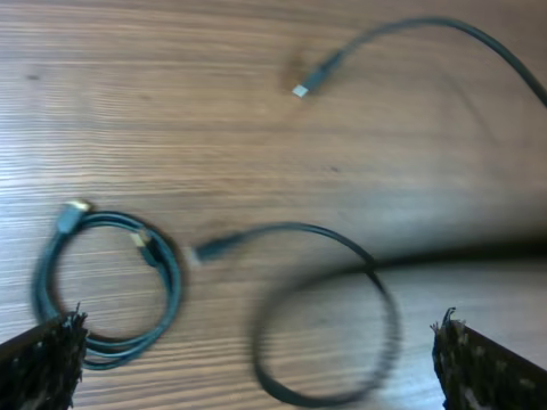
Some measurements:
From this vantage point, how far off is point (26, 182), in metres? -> About 0.277m from the camera.
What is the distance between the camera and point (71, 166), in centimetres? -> Roughly 28.6cm from the viewpoint.
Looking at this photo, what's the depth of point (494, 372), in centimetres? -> Close to 7.4cm.
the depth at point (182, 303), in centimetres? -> 30.7cm or so.
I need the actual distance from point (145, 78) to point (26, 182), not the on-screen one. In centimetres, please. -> Looks like 12.4cm.
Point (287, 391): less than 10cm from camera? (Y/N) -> N
